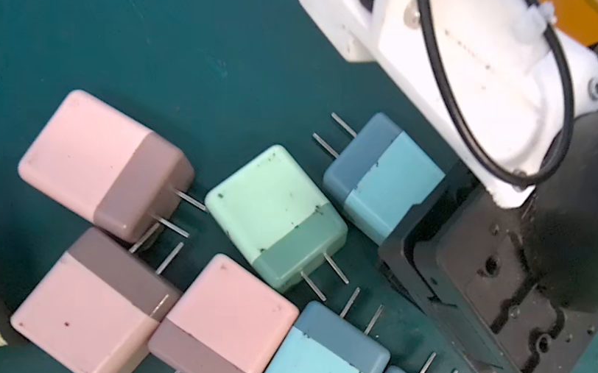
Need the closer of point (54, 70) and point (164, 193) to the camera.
point (164, 193)
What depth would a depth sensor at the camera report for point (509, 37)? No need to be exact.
13 cm
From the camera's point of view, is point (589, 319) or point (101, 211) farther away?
point (101, 211)
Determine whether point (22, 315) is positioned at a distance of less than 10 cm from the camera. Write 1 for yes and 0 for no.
0
